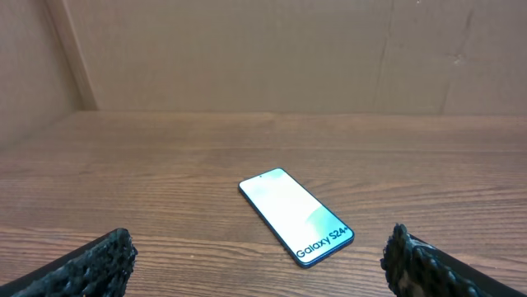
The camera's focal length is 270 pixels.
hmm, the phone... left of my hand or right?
right
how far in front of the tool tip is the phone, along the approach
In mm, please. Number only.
163
